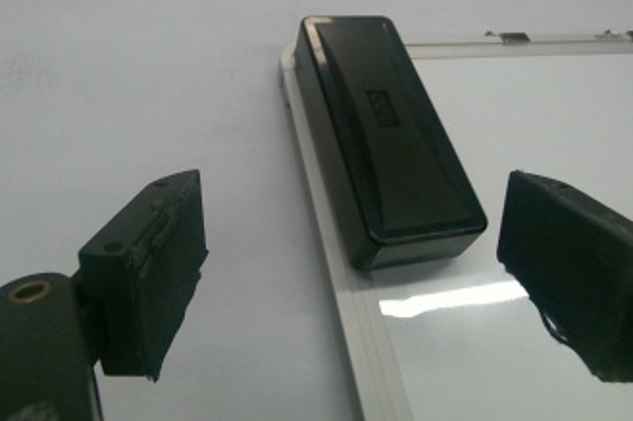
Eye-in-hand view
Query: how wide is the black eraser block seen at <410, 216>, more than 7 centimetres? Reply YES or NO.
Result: NO
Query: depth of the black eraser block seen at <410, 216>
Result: 155 millimetres
